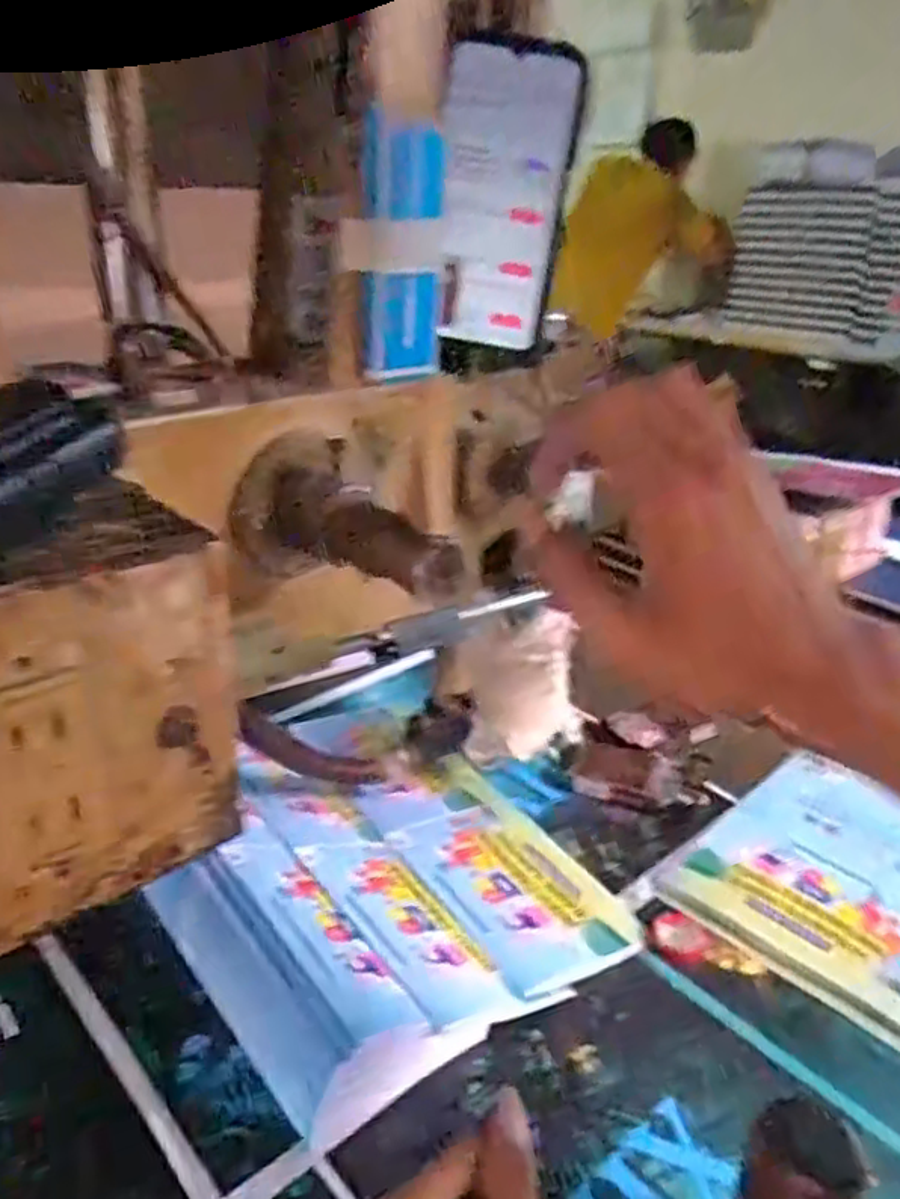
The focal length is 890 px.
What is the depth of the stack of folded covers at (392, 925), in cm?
54.8
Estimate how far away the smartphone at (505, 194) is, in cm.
48.9
